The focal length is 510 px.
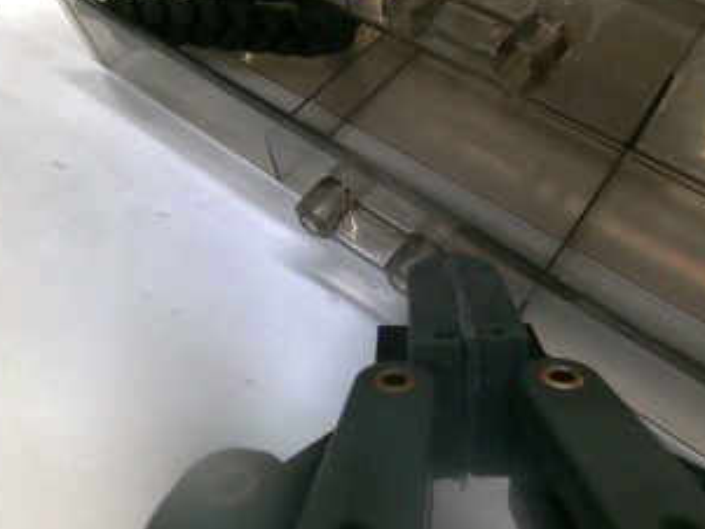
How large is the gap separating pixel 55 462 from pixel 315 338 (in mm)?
59

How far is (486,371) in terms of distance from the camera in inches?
2.70

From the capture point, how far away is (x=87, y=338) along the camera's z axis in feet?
0.41

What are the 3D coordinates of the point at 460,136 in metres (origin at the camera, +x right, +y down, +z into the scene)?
(0.030, -0.035, 0.139)

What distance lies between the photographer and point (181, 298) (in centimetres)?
12.8

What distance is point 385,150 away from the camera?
138mm

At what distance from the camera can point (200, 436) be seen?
0.11 meters

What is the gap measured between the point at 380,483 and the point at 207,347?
0.261 ft

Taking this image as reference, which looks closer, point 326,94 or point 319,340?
point 319,340

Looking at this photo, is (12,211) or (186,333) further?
(12,211)

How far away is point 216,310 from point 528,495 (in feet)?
0.28

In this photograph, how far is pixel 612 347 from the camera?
0.321ft

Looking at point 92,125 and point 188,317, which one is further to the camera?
point 92,125

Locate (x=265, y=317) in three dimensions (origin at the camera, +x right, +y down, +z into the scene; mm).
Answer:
(-20, 13, 123)

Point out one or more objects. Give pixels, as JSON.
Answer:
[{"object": "clear plastic bar handle", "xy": [364, 230]}, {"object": "black braided cord", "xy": [228, 19]}]

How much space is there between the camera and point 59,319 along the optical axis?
0.417 ft

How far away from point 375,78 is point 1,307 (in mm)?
115

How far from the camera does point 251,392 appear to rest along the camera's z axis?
4.53 inches
